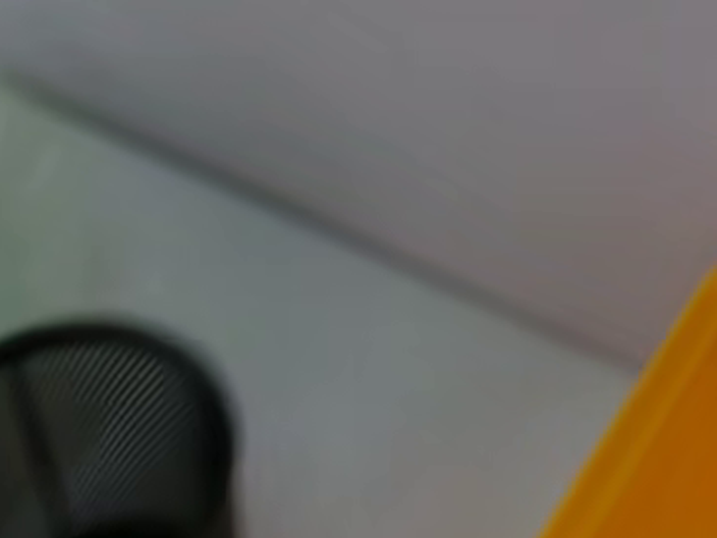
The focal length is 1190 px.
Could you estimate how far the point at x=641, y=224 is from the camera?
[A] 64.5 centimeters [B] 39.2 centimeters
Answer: [B] 39.2 centimeters
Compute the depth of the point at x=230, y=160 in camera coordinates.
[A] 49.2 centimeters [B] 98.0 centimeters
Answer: [A] 49.2 centimeters
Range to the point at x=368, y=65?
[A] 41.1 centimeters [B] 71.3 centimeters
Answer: [A] 41.1 centimeters
